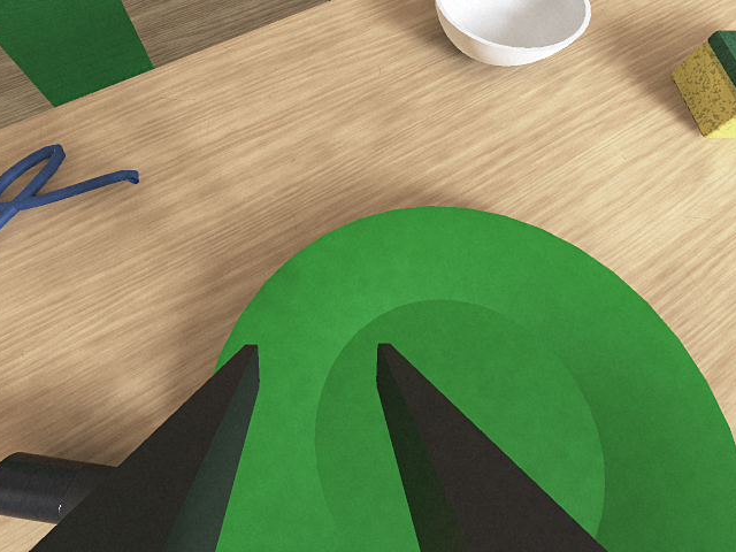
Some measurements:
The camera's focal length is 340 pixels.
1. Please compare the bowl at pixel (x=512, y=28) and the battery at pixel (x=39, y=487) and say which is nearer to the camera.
battery
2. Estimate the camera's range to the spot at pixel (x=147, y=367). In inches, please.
5.9
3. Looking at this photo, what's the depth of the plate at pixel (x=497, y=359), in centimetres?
17.2
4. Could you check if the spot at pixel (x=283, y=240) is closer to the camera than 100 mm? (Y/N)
N
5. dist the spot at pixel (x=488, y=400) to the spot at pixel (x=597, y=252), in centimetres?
10.6
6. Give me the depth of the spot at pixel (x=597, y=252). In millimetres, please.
206
